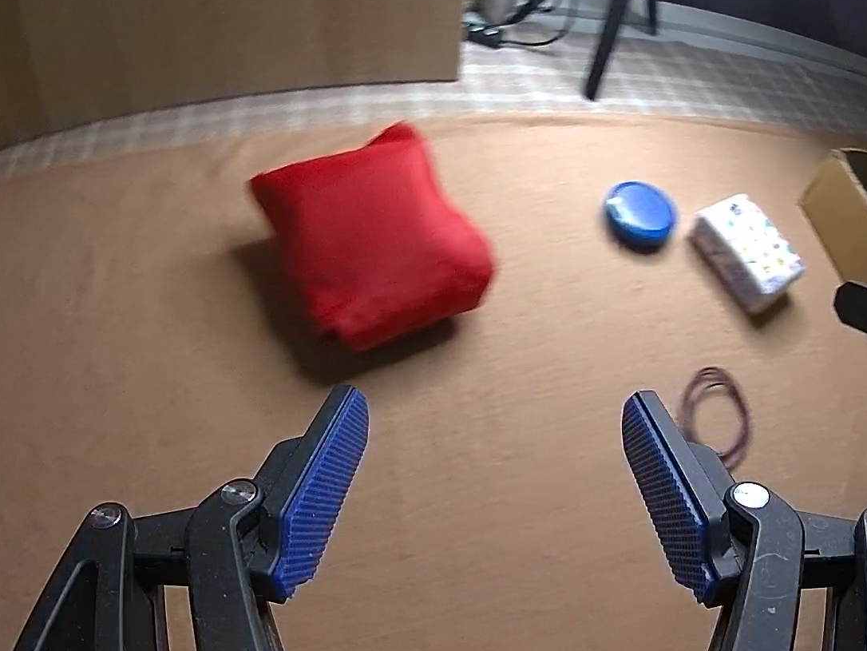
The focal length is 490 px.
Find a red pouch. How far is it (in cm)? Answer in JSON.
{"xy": [371, 246], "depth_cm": 21.6}
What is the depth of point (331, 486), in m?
0.087
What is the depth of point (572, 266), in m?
0.281
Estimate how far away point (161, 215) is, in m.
0.253
